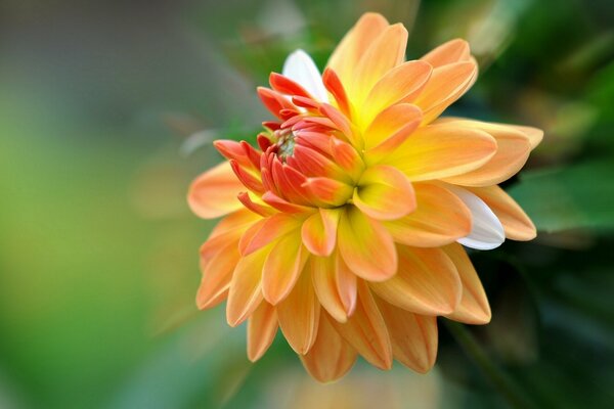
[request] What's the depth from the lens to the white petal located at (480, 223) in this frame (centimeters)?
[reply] Roughly 25.5 centimeters.
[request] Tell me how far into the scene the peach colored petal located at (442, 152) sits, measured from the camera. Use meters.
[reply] About 0.260 meters.
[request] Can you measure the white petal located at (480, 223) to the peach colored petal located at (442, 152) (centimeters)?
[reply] Roughly 2.1 centimeters in a straight line.
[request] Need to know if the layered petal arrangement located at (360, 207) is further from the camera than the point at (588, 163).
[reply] no
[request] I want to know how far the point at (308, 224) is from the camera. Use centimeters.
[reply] The point at (308, 224) sits about 26.4 centimeters away.
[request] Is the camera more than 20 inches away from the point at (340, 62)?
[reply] no
